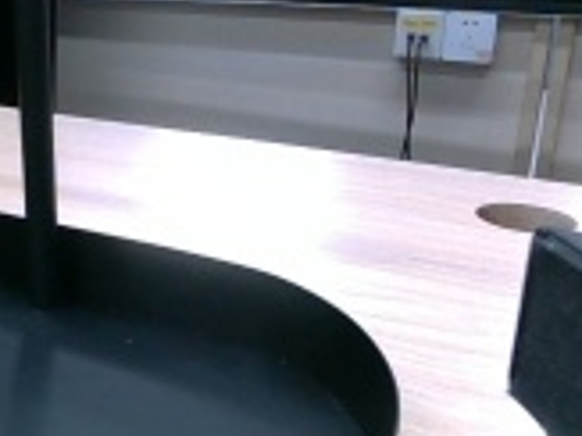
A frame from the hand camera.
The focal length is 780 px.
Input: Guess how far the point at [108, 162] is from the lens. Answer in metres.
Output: 0.514 metres
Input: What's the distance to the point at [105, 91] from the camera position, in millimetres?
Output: 1724 millimetres
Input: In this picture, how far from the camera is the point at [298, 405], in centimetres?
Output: 23.9 centimetres
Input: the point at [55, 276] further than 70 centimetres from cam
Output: nope
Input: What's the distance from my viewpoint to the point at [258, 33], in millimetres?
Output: 1570 millimetres
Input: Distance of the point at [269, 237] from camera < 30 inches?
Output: yep
